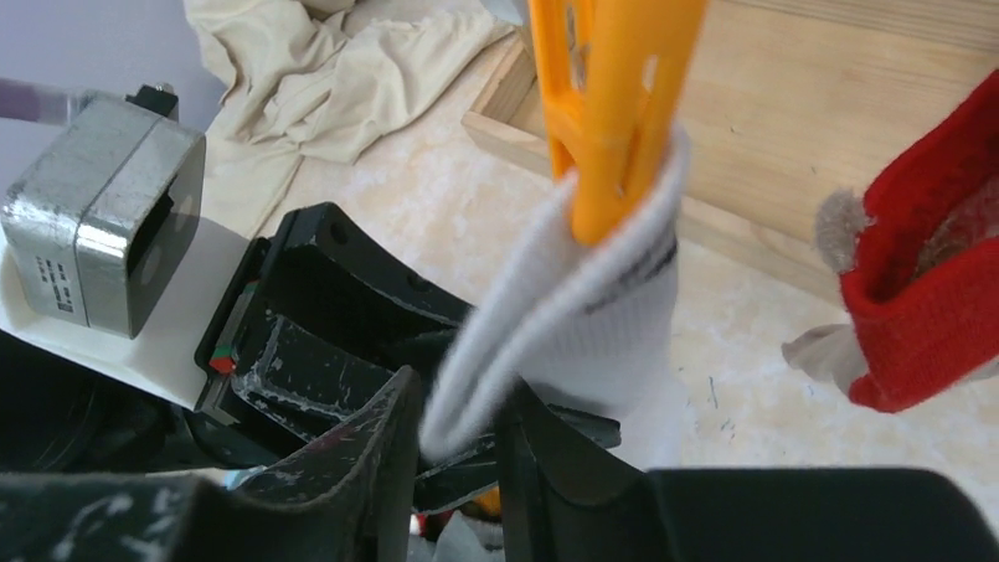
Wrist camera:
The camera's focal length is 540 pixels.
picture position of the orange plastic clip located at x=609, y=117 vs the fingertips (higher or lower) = higher
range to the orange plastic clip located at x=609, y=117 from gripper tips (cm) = 8.3
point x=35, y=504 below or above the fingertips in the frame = below
